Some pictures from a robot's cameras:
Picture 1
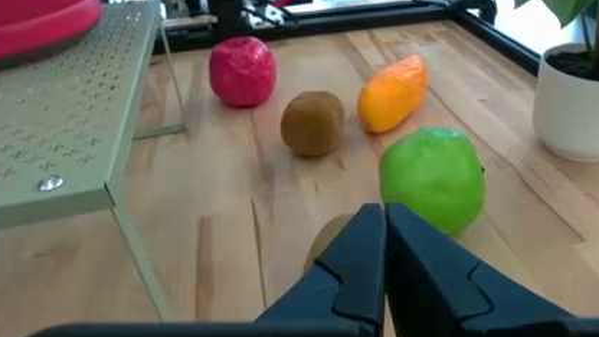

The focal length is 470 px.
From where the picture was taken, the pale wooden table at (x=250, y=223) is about 37.7 centimetres away.
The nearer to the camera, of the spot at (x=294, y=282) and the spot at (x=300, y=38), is the spot at (x=294, y=282).
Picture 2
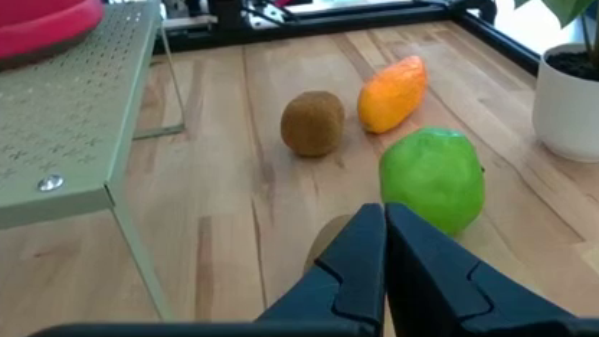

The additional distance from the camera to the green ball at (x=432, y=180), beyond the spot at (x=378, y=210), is 20.2 centimetres.
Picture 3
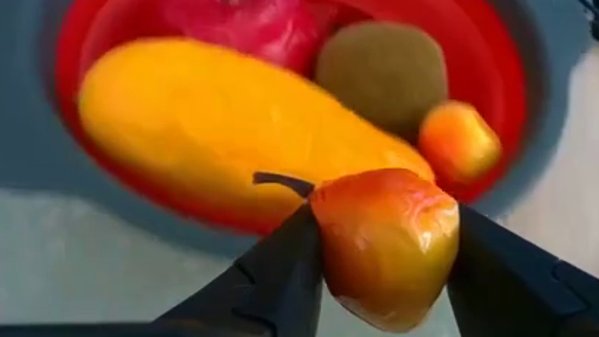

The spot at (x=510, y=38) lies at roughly 19.5 centimetres from the camera.
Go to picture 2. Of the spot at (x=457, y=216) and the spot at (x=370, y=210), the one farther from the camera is the spot at (x=457, y=216).
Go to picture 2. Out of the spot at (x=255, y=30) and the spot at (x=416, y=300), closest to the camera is the spot at (x=416, y=300).
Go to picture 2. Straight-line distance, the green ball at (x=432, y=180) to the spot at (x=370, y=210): 21.4 centimetres.
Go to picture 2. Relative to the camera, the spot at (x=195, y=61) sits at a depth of 69.3 centimetres.
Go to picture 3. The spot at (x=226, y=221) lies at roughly 13.8 centimetres from the camera.
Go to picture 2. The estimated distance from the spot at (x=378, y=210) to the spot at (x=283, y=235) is 26.7 centimetres.
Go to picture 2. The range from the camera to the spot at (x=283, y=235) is 36.2 centimetres.
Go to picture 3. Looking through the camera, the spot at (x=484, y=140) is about 15.1 centimetres away.
